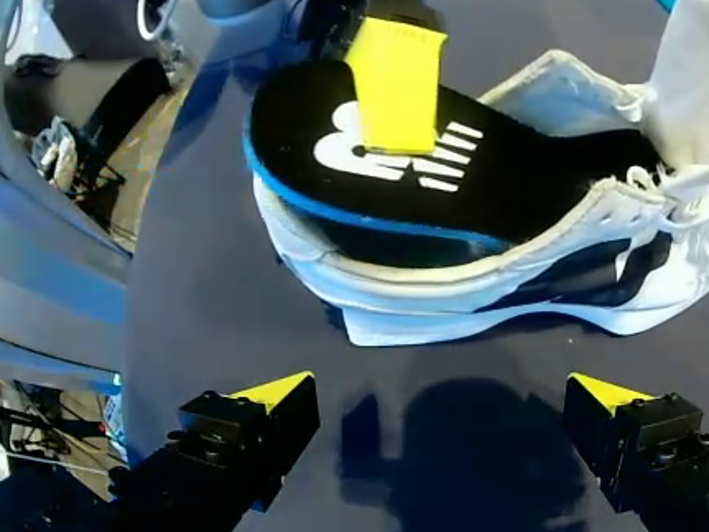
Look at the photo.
> Work out whether the shoe seen at (602, 284) or point (183, 376) is the more distant one. Answer in JSON.
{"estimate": "point (183, 376)"}
> Work out whether the insole seen at (454, 185) or point (514, 330) is the more distant one. Answer in JSON.
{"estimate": "point (514, 330)"}
> Work out whether point (191, 61) or point (206, 275) is the more distant one. Answer in JSON.
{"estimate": "point (191, 61)"}
> Work out whether point (397, 83) or point (232, 315) is the more distant one. Answer in JSON.
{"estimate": "point (232, 315)"}
> Next, the distance between the insole seen at (454, 185) and the shoe seen at (602, 284). In mm, please. Answer in JSON.
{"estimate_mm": 80}
> depth from camera for point (374, 338)
In mm, please. Answer in JSON.
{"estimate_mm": 188}
